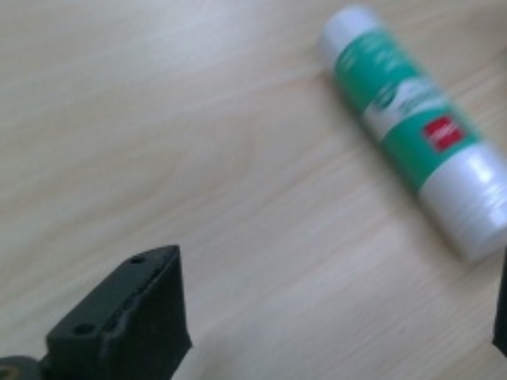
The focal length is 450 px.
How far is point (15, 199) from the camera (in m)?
0.14
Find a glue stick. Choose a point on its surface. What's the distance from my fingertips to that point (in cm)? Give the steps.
Where the fingertips would meet: at (336, 272), depth ~ 11.4 cm
Glue stick: at (483, 207), depth ~ 12.4 cm
Forward = object depth - fingertip depth = 12.4 - 11.4 = 1.0 cm
Right of the fingertips ~ 4.2 cm
Down from the fingertips ~ -1.8 cm
Total distance = sqrt(forward**2 + right**2 + down**2) = sqrt(1.0**2 + 4.2**2 + (-1.8)**2) = 4.7 cm
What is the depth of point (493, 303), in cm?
13.6
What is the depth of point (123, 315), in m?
0.07
